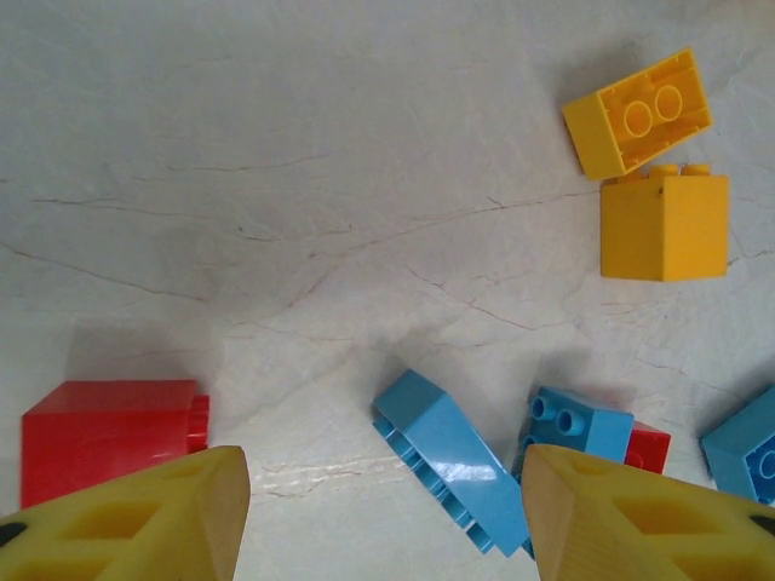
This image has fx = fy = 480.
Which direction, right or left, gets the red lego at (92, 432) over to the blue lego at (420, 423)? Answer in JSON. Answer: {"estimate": "right"}
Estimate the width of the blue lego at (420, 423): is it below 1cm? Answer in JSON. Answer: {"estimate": false}
